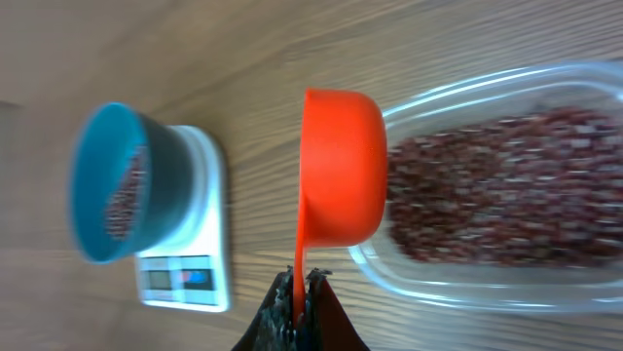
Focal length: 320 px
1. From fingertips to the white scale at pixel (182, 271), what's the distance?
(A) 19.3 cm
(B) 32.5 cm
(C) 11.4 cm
(B) 32.5 cm
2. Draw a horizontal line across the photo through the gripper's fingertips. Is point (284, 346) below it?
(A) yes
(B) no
(A) yes
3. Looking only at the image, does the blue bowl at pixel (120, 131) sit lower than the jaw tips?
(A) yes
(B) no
(B) no
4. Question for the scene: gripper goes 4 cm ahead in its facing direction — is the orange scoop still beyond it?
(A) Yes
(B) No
(B) No
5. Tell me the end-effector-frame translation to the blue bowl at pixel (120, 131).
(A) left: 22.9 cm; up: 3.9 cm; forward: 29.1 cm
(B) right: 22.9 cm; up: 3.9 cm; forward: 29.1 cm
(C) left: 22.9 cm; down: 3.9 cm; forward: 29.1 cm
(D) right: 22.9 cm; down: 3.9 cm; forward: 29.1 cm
(C) left: 22.9 cm; down: 3.9 cm; forward: 29.1 cm
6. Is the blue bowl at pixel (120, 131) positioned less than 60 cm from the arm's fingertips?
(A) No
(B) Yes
(B) Yes
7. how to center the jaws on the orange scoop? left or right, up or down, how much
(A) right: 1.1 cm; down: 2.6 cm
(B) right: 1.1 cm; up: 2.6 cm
(B) right: 1.1 cm; up: 2.6 cm
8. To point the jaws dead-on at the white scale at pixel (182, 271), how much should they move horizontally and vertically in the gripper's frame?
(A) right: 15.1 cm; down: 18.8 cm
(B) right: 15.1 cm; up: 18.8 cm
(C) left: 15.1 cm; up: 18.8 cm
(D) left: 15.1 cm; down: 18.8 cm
(D) left: 15.1 cm; down: 18.8 cm
